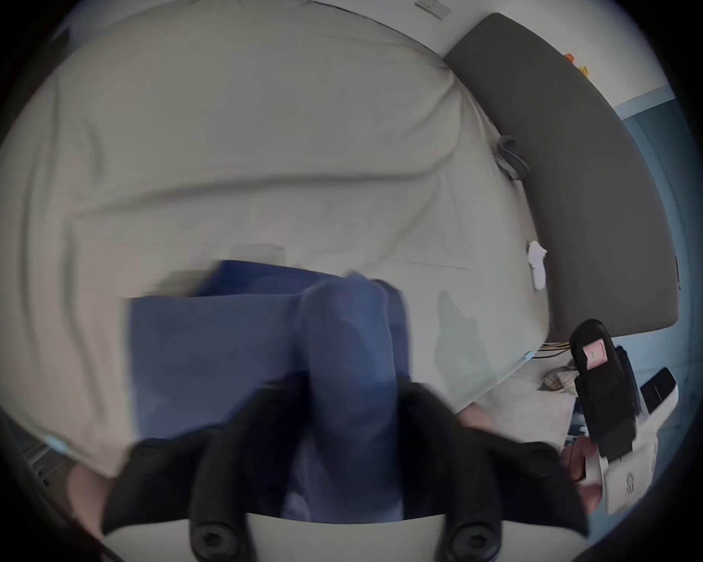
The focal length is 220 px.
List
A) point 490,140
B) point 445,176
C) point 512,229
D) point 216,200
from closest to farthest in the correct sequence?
point 216,200 < point 445,176 < point 512,229 < point 490,140

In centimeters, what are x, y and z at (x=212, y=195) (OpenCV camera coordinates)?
(-13.1, -8.1, 16.5)

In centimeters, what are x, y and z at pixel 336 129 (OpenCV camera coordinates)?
(-1.9, -20.1, 24.1)

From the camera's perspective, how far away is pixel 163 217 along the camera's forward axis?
14.2 centimetres

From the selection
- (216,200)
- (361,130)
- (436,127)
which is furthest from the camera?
(436,127)

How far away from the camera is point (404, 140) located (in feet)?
0.97

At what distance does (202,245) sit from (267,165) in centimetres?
10.5

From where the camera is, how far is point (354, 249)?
0.22m

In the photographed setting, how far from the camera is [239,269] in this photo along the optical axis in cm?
16.1

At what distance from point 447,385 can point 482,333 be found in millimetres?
108

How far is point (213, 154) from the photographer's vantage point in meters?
0.17

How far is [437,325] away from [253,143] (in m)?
0.31

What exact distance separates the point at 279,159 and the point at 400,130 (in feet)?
0.73

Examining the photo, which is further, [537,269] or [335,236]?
[537,269]

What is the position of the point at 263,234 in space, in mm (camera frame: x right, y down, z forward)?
(-80, -42, 183)

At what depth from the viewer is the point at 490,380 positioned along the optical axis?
0.994 feet

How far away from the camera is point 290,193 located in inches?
7.89

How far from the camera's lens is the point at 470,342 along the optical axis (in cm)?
28.5

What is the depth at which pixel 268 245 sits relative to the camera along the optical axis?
0.18 m

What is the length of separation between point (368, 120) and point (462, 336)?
13.86 inches

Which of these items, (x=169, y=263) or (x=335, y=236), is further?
(x=335, y=236)

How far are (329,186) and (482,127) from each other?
687mm

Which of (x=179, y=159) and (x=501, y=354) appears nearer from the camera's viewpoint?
(x=179, y=159)
